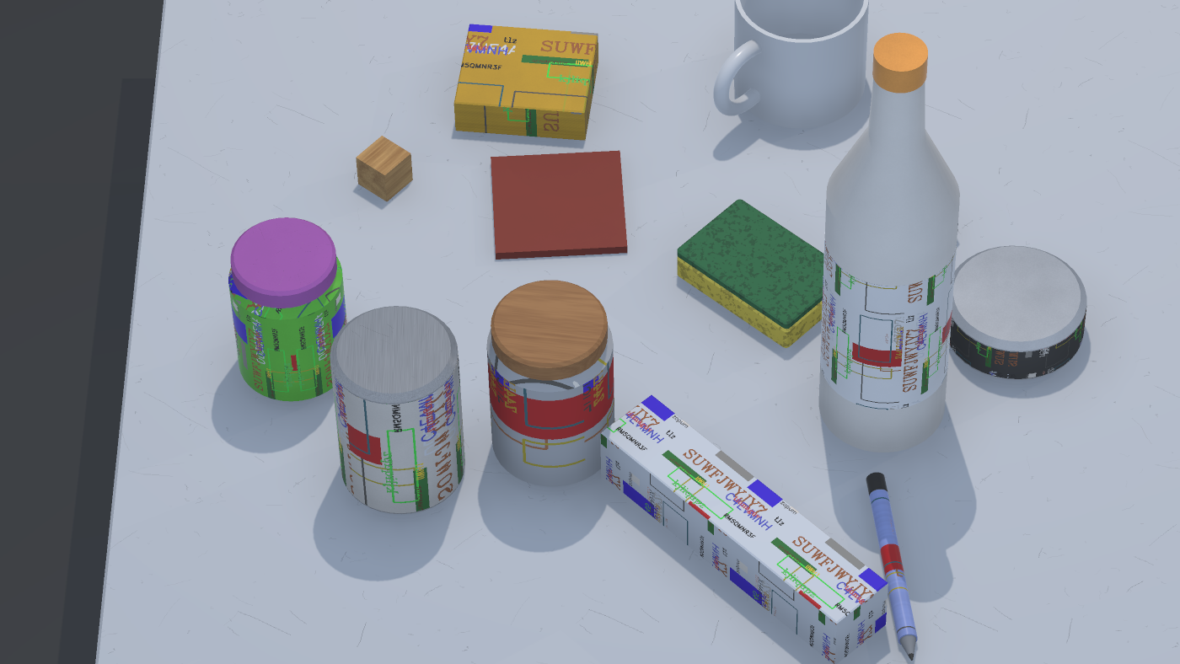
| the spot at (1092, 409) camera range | 2.53 metres |
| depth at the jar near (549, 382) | 2.43 metres |
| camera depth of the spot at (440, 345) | 2.43 metres |
